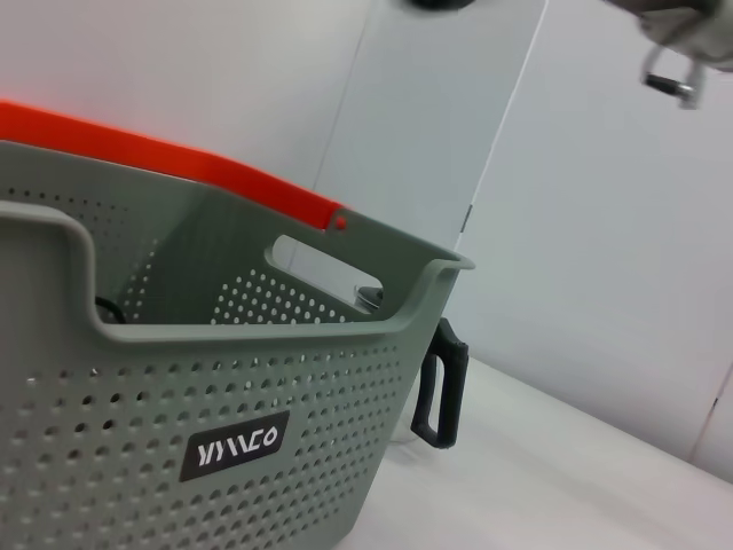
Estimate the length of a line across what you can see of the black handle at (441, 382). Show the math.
Physical span ≈ 10.3 cm
Edge pixels: (431, 446), (450, 327)
Apparent span = √((450 − 431)² + (446 − 327)²) = 121 px
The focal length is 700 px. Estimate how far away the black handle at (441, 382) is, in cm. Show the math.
Distance = focal length × physical span ÷ apparent span = 700 × 10.3 ÷ 121 = 59.6 cm
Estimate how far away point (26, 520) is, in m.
0.234
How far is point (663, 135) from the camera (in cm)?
89.9
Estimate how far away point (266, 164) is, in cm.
62.5
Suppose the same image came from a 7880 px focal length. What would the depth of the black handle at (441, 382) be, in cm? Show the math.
Distance = focal length × physical span ÷ apparent span = 7880 × 10.3 ÷ 121 = 670.8 cm
